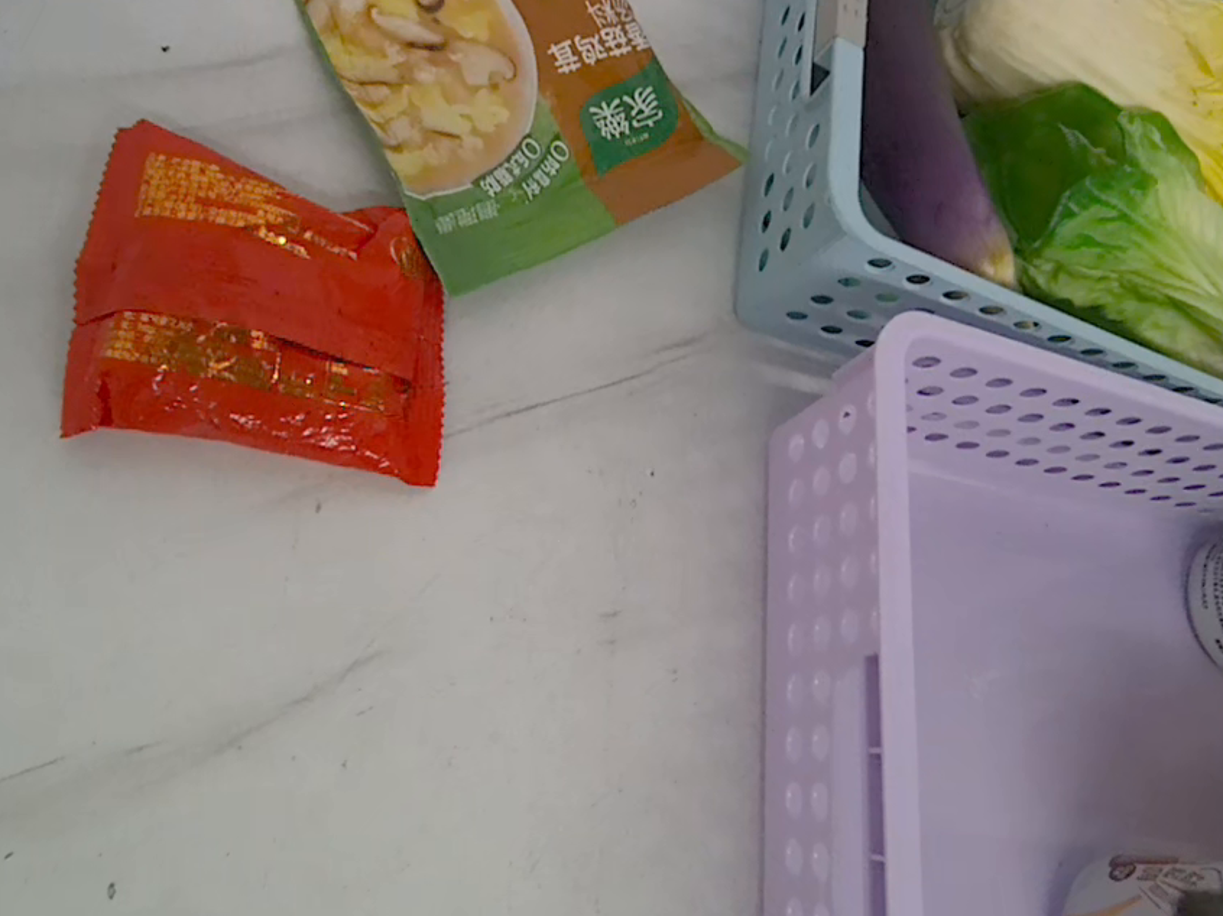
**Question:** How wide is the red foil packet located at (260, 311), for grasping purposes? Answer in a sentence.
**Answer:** To fit around the red foil packet located at (260, 311), the fingers should spread 6.7 centimetres.

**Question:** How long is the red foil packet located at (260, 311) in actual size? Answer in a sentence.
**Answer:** In the real world, the longest dimension of the red foil packet located at (260, 311) is about 9.8 centimetres.

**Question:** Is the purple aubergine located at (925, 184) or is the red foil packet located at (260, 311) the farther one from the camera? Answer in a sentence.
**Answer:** Between the purple aubergine located at (925, 184) and the red foil packet located at (260, 311), the one lying at greater depth is the purple aubergine.

